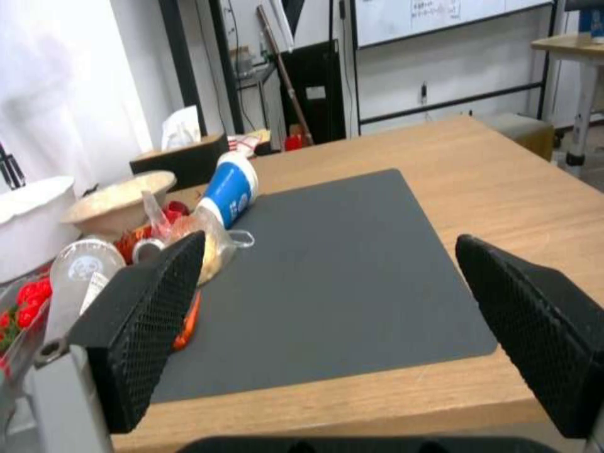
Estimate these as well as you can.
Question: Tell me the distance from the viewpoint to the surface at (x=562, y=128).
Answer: 256.1 cm.

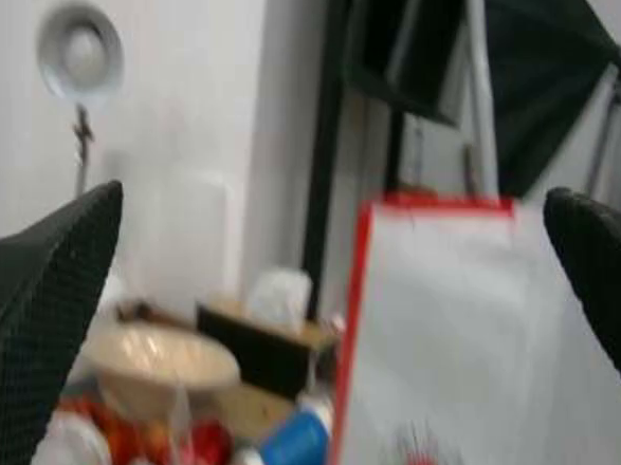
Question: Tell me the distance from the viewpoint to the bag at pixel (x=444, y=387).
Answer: 23.7 cm.

